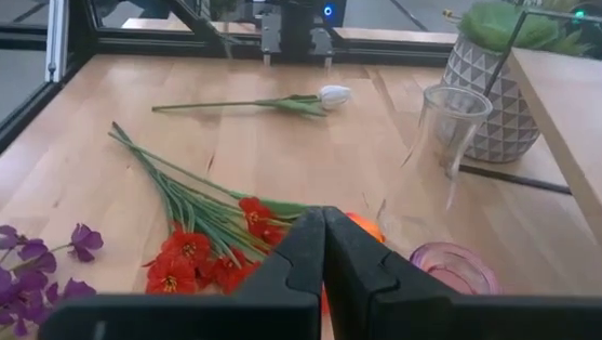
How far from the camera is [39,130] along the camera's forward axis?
0.406 metres

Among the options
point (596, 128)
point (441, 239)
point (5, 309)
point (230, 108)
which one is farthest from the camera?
point (230, 108)

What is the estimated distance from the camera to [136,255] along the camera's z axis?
290 millimetres

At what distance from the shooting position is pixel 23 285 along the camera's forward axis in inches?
8.12

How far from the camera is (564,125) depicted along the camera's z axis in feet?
0.733

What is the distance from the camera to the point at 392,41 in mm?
670

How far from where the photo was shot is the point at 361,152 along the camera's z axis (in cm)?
42.9

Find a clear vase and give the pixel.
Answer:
(446, 136)

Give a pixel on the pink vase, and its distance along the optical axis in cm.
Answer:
(451, 266), 13.7 cm

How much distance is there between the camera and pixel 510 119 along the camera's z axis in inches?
15.44

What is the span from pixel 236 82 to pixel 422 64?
1.125 feet

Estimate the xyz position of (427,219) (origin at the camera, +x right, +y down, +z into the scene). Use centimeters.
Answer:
(11.2, 4.3, 31.2)

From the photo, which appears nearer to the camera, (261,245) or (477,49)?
(261,245)

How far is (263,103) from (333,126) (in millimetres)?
101

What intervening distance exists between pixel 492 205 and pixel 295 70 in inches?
14.07

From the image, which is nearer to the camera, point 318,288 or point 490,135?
point 318,288

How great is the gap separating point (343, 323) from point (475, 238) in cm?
30.5

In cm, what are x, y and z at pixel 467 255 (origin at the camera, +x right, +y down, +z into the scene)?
(6.7, 3.4, 14.3)

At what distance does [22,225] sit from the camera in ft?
0.985
